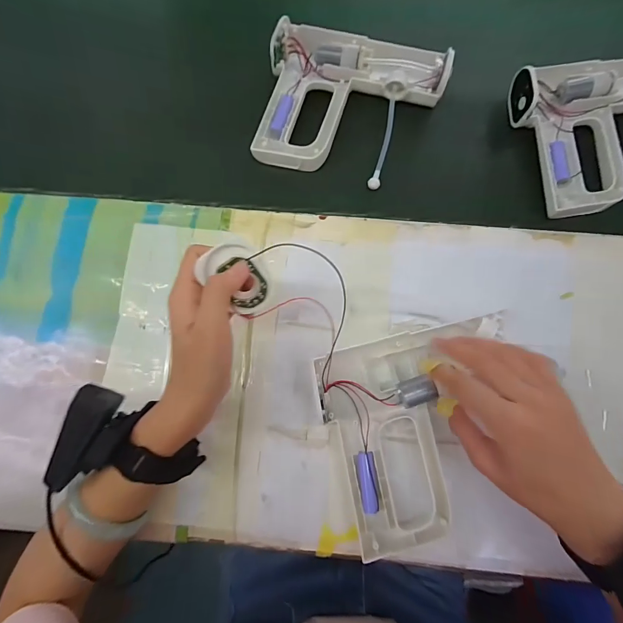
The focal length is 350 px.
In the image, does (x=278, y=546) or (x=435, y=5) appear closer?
(x=278, y=546)

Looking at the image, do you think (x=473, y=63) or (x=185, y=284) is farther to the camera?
(x=473, y=63)

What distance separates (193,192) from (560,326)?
0.664m

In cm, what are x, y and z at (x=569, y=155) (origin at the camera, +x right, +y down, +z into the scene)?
(29.8, -18.0, 40.9)

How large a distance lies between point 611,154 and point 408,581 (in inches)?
22.17

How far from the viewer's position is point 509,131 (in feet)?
1.464

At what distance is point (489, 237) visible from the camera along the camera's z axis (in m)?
0.397

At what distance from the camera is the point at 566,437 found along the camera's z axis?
0.766 feet

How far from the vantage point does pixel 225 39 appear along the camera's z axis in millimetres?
598

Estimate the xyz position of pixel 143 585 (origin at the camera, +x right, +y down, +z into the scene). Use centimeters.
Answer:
(-29.1, 47.5, 61.3)

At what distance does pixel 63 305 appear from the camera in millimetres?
389

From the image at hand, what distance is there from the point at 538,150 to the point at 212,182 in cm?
56.6

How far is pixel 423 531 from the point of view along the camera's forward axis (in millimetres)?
310

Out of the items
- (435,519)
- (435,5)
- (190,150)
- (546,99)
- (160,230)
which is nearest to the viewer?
(435,519)

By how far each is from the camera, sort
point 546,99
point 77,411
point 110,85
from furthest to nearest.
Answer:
point 110,85 → point 546,99 → point 77,411

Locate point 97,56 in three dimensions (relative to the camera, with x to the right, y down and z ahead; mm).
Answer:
(-465, -554, 769)

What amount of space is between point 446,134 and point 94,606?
847 mm

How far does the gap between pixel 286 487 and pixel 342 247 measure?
25.4cm

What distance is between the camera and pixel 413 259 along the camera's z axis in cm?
39.3

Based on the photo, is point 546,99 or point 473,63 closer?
point 546,99

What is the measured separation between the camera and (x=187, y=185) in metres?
0.716

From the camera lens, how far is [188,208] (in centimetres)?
40.9

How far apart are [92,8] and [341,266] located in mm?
823
